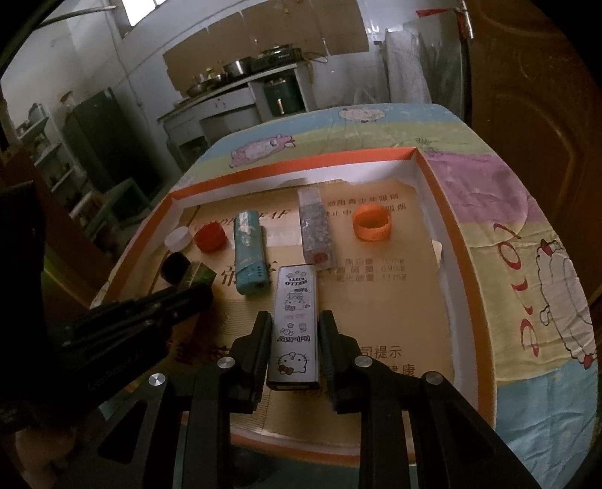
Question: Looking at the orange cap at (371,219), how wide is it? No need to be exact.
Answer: Approximately 3 cm.

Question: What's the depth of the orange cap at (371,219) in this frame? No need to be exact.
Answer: Estimated at 17 cm.

